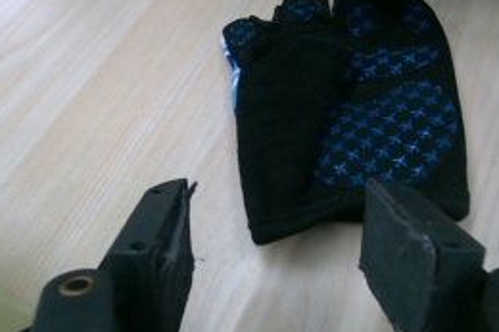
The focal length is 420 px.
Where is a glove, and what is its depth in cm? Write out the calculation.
Position in the image: (348, 108)
Opposite edges: (237, 122), (456, 94)
Size in the image = √((456 − 237)² + (122 − 94)²) = 221 px
True size ≈ 8.1 cm
Distance from the camera = focal length × true size / size in the image = 420 × 8.1 / 221 = 15.4 cm
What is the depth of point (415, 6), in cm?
17.9
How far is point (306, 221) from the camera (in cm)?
13.5
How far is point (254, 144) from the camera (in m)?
0.152
